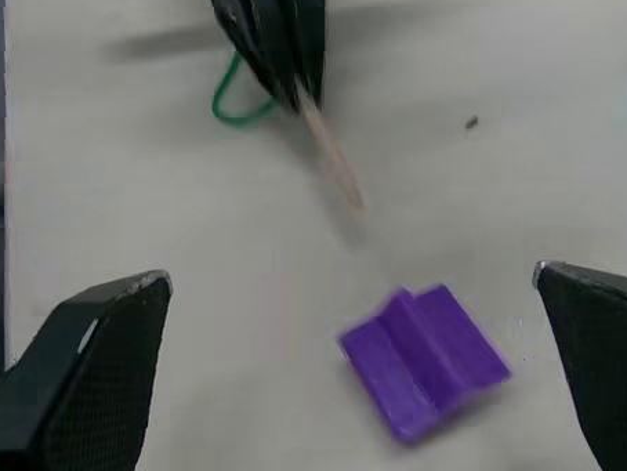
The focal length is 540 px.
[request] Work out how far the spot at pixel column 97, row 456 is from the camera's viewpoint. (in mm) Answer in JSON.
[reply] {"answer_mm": 67}
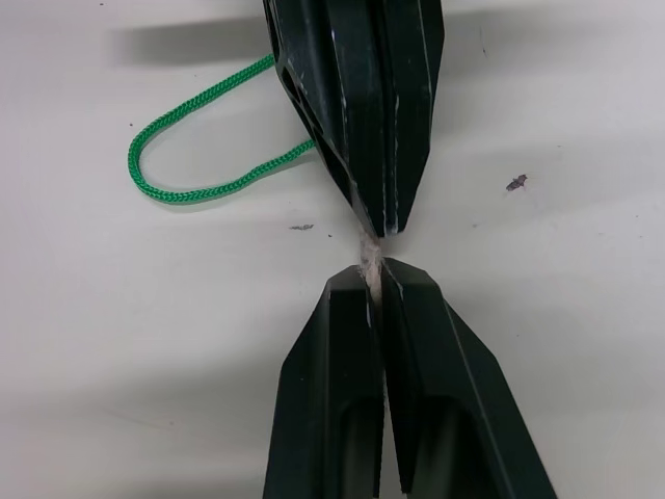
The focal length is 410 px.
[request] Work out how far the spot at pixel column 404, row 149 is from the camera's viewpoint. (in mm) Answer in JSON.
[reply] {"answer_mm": 80}
